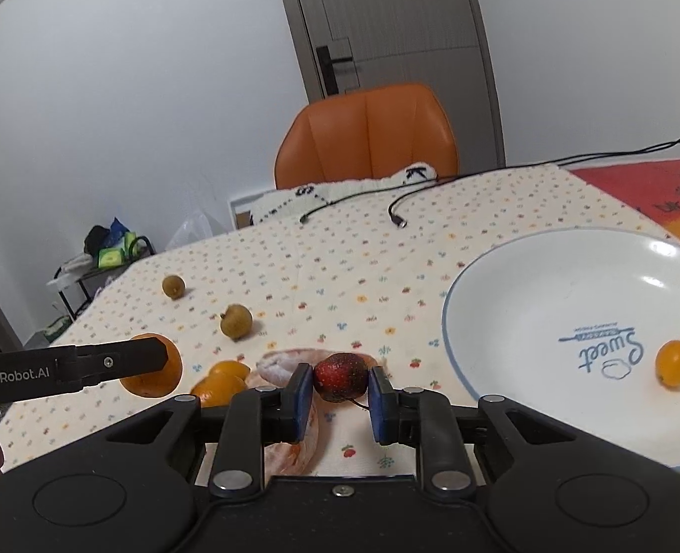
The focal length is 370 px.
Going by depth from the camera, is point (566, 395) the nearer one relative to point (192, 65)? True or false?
true
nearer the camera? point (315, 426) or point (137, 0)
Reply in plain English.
Looks like point (315, 426).
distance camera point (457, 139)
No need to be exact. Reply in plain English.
Around 1.7 m.
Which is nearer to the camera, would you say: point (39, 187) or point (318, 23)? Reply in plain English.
The nearer one is point (318, 23).
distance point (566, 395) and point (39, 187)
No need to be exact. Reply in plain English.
It comes to 2.5 m.
